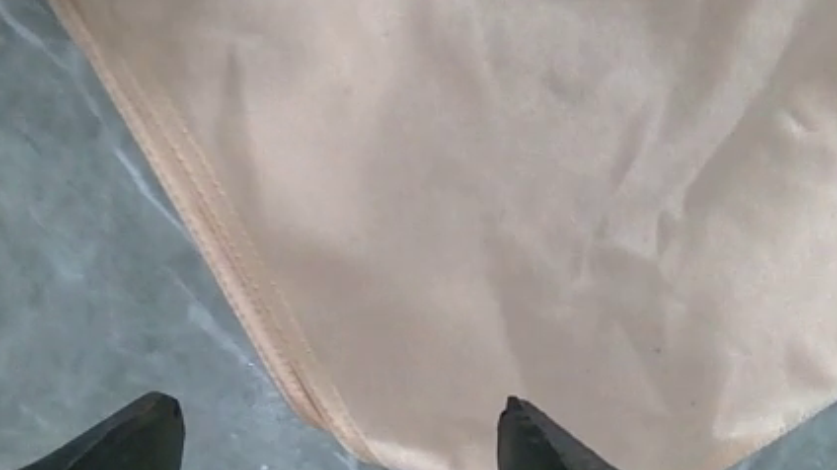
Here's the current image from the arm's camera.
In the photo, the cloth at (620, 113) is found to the right of the gripper.
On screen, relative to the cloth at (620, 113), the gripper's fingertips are lower.
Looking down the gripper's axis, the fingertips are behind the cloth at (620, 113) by 0.114m.
